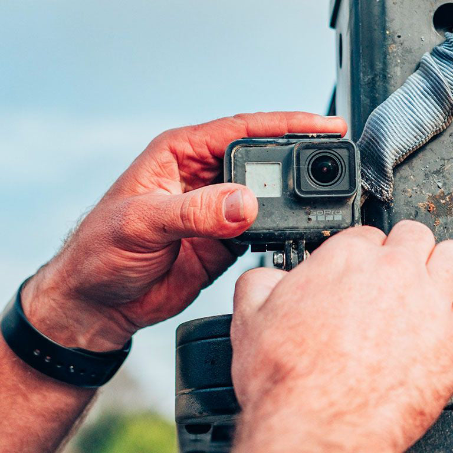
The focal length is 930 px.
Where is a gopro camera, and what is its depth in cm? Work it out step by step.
Location: (297, 189)
Endpoints: (225, 180), (360, 197)
Size in pixels = √((360 − 225)² + (197 − 180)²) = 136 px
Real size ≈ 6.2 cm
Depth = focal length × real size / size in pixels = 930 × 6.2 / 136 = 42.4 cm
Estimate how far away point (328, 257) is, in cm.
36.2
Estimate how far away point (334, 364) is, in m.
0.34
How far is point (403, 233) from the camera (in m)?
0.38
